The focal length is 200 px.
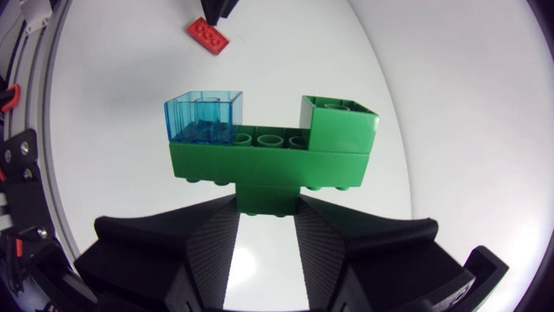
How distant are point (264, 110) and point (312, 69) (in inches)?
6.23

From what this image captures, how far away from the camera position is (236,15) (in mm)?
296

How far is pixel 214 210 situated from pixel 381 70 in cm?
73.9

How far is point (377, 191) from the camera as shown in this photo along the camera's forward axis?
448 millimetres

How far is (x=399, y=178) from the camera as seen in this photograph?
1.784ft

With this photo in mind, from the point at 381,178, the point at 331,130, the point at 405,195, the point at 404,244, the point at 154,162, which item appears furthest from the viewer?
the point at 405,195

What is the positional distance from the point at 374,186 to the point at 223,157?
1.517 ft

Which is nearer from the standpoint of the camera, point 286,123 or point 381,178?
point 286,123

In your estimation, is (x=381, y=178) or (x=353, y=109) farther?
(x=381, y=178)

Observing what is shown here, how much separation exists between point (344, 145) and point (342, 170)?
0.01 metres

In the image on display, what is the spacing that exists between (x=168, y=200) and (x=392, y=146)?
0.61 meters

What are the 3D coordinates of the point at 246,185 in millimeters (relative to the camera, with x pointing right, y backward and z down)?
(-11, -94, 19)

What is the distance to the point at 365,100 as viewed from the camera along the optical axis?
0.48 meters

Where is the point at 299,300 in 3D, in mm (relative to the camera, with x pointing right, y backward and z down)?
(56, -277, 283)

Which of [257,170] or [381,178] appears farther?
[381,178]

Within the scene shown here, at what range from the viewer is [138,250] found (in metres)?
0.04

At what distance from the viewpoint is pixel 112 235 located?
37 mm

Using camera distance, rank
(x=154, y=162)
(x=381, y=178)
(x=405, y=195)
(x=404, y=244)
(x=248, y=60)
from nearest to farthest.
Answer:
(x=404, y=244) < (x=154, y=162) < (x=248, y=60) < (x=381, y=178) < (x=405, y=195)

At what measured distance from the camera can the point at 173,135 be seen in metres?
0.09

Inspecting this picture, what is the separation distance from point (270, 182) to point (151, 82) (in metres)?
0.22

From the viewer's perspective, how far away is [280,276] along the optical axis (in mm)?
267

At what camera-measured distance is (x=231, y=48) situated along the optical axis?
11.09 inches

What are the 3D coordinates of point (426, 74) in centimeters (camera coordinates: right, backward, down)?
(51.9, -46.8, -23.5)
